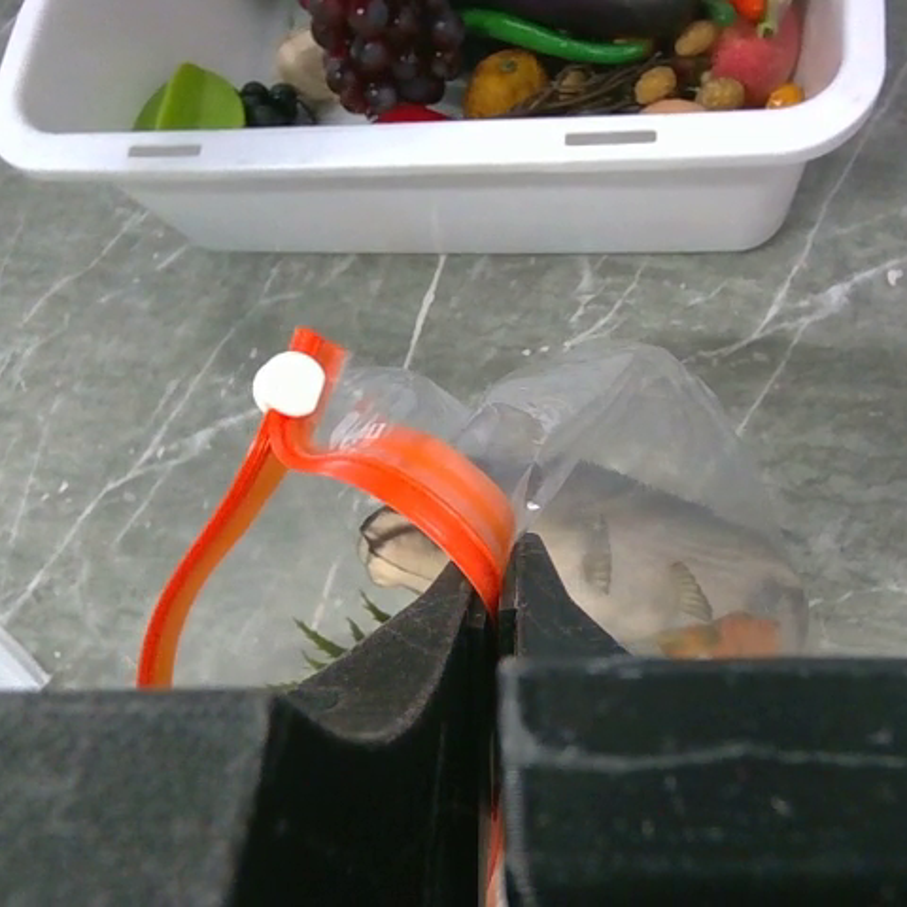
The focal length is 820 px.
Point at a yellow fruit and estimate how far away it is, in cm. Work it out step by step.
Position in the image: (507, 76)
Edges: (464, 106), (536, 58)
Size in pixels = sqrt((536 - 464)^2 + (106 - 58)^2) = 87 px
Physical size: about 4.8 cm
Depth = focal length * physical size / size in pixels = 820 * 4.8 / 87 = 45.2 cm
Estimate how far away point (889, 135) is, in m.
0.477
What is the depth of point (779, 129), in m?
0.324
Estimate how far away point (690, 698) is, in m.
0.034
